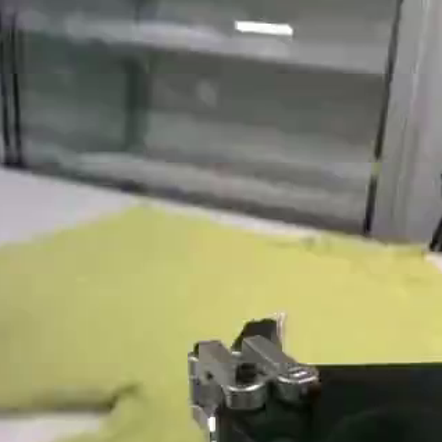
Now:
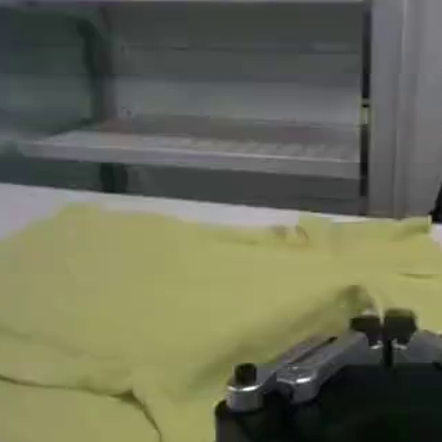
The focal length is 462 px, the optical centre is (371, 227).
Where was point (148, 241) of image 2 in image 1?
[207, 238]
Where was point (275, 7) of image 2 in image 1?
[304, 69]
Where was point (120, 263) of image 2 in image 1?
[189, 249]
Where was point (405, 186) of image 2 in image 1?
[398, 238]
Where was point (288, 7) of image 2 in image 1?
[315, 70]
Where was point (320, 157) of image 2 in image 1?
[330, 199]
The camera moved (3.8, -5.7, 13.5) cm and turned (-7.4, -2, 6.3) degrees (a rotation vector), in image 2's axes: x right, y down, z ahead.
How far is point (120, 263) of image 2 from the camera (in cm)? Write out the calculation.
In image 1: (189, 249)
Lens distortion: small
With the camera's turn undone = (189, 249) rotated by (7.4, 2, -6.3) degrees = (208, 208)
Shift in x = 208 - 120 = 88 px
Pixels from centre = 208 - 371 = -163 px
Depth = (focal length × move right - pixels from centre × move ahead) / shift = (462 × 3.8 - (-163) × 13.5) / 88 = (1755.6 - (-2200.5)) / 88 = 3956.1 / 88 = 45.0 cm
